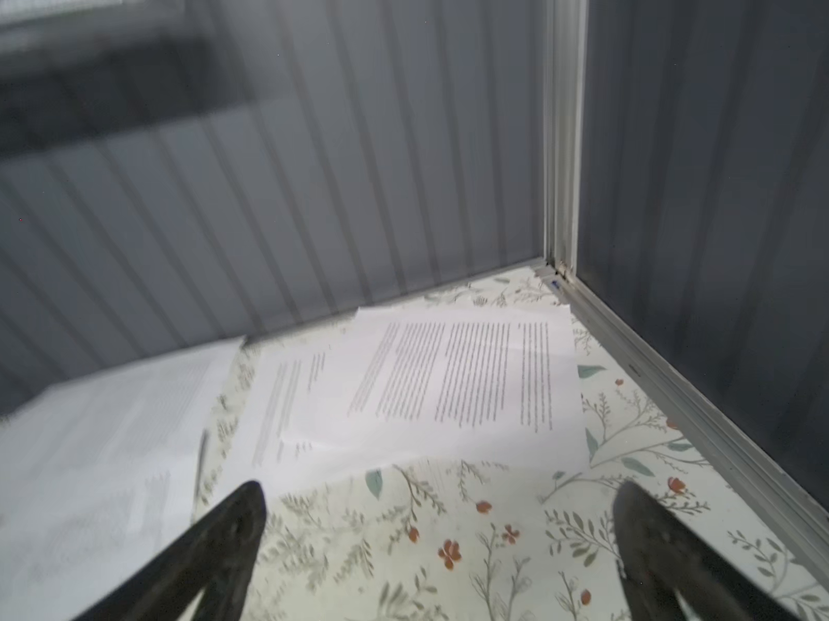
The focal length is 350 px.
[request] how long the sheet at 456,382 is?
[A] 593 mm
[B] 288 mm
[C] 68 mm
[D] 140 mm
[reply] B
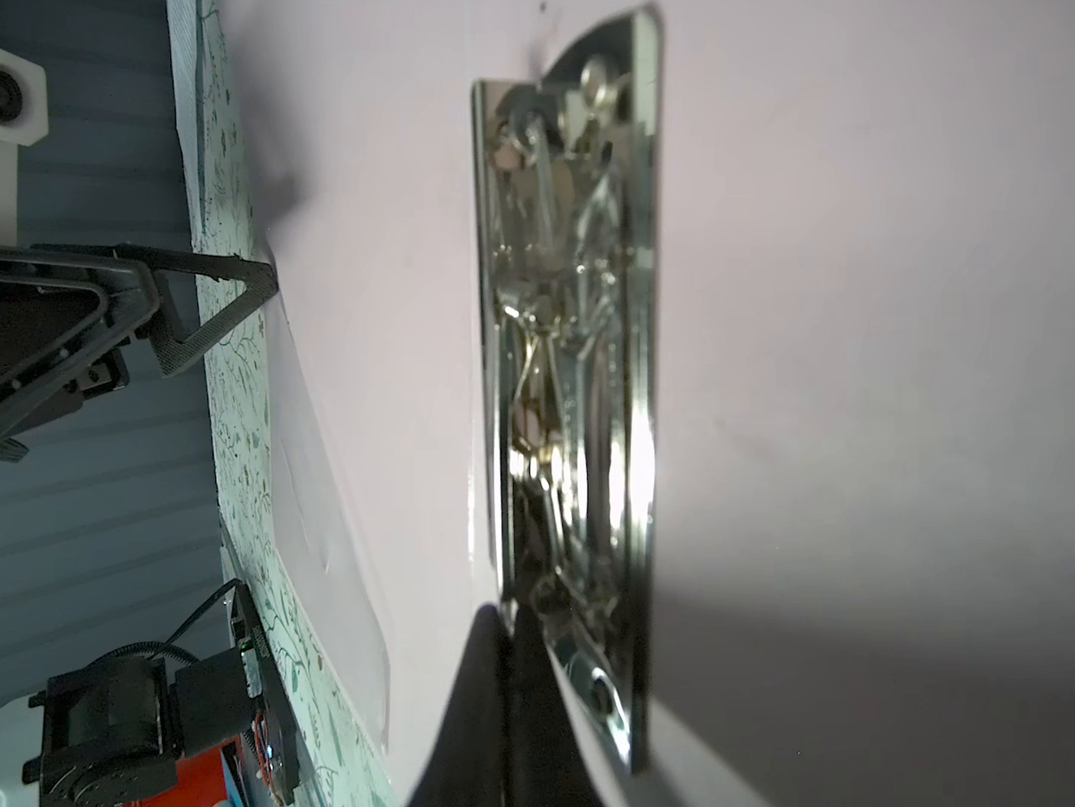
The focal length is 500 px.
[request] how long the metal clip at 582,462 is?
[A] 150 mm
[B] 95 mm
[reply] B
